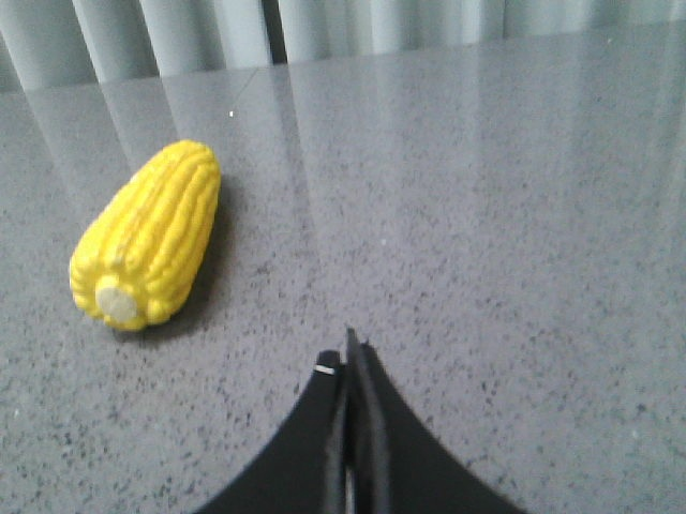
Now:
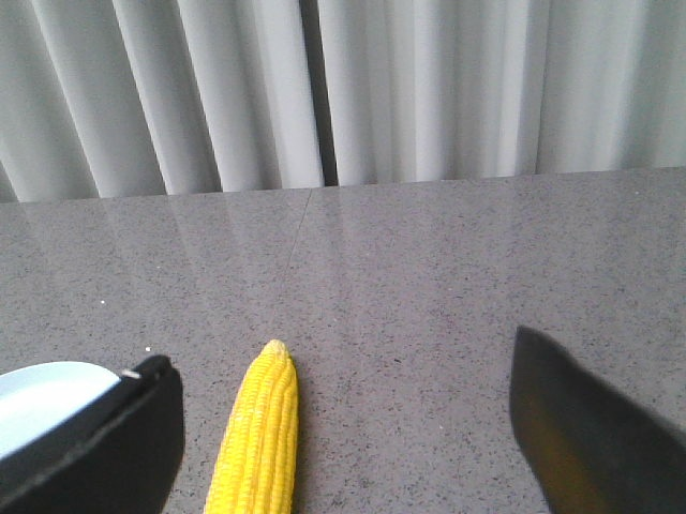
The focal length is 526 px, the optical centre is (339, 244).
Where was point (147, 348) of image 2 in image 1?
[51, 181]
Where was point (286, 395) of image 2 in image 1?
[201, 168]
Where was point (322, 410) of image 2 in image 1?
[251, 207]
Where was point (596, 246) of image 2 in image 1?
[569, 78]
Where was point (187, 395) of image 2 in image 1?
[91, 210]
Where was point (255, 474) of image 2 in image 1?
[146, 208]
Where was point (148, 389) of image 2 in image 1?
on the gripper
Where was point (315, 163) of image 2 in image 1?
[263, 43]
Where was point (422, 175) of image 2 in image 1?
[380, 47]
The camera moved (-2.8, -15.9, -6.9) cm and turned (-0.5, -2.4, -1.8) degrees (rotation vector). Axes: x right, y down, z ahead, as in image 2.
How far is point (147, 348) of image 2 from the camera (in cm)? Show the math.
Same point in image 1: (51, 181)
Lens distortion: small
Without the rotation = (51, 181) rotated by (0.5, 2.4, 1.8) degrees = (81, 169)
Disparity in y = 169 − 348 = -179 px
Pixels from centre = 169 − 244 = -75 px
Depth = (focal length × move down − pixels from centre × move ahead) ÷ disparity = (526 × (-15.9) − (-75) × (-6.9)) ÷ (-179) = (-8363.4 − 517.5) ÷ (-179) = -8880.9 ÷ (-179) = 49.6 cm
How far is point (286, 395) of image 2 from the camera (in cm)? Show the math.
Same point in image 1: (201, 168)
Lens distortion: small
Without the rotation = (201, 168) rotated by (0.5, 2.4, 1.8) degrees = (227, 160)
Disparity in y = 160 − 395 = -235 px
Pixels from centre = 160 − 244 = -84 px
Depth = (focal length × move down − pixels from centre × move ahead) ÷ disparity = (526 × (-15.9) − (-84) × (-6.9)) ÷ (-235) = (-8363.4 − 579.6) ÷ (-235) = -8943 ÷ (-235) = 38.1 cm
